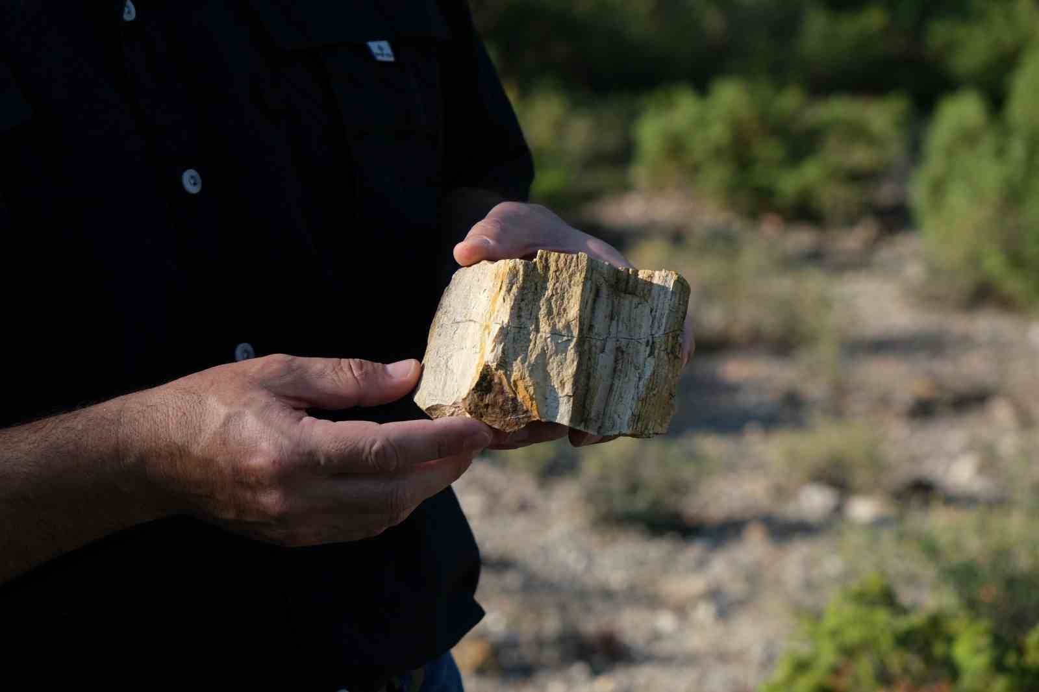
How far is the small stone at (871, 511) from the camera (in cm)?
408.6
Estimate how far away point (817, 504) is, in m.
4.211
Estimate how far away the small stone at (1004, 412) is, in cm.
491.4
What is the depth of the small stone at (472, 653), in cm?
320.9
